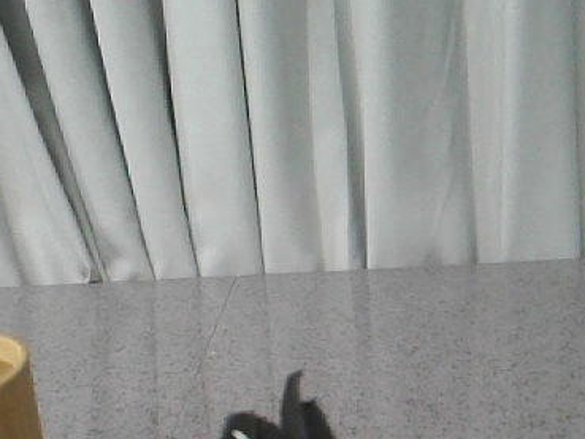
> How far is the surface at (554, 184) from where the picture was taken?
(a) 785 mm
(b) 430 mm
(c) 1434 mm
(a) 785 mm
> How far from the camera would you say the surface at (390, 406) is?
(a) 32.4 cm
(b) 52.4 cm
(b) 52.4 cm
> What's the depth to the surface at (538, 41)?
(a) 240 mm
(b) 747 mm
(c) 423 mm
(b) 747 mm
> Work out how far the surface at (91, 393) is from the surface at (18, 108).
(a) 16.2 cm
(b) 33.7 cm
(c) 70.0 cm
(b) 33.7 cm
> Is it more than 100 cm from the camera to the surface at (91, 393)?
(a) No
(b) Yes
(a) No
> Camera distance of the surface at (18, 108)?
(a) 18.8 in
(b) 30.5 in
(b) 30.5 in
